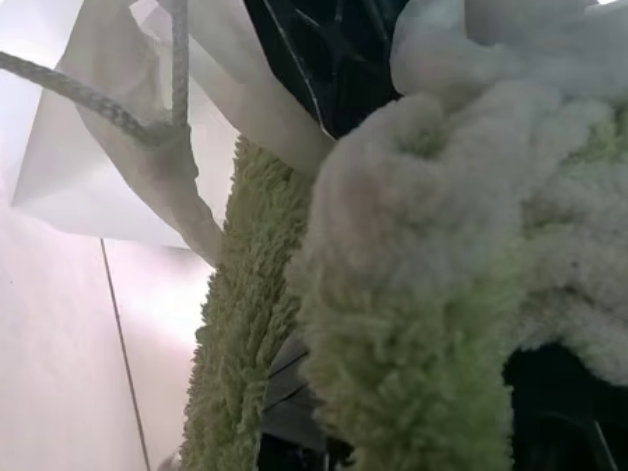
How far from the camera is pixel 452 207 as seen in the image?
0.052 metres

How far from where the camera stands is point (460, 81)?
0.059 metres

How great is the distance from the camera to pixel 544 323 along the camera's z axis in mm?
59

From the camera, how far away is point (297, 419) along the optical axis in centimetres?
6.2

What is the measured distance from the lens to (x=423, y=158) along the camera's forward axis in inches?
2.16

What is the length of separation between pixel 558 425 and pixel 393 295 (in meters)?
0.022

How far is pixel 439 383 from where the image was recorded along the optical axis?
5.4 cm

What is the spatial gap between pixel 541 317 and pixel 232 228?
0.070 m

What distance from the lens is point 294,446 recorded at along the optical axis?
0.204 feet

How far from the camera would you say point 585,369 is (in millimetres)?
58

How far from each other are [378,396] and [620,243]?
30 millimetres

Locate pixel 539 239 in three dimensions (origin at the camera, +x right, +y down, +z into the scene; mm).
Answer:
(24, 0, 56)

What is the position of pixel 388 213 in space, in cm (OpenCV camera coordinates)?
(0.7, -0.2, 5.3)

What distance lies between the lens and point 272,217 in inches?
3.82

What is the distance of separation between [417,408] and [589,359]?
1.9 centimetres

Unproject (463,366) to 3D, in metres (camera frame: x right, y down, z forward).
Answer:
(0.015, 0.013, 0.054)

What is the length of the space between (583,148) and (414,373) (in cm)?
3.1

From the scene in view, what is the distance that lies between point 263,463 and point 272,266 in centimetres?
3.8
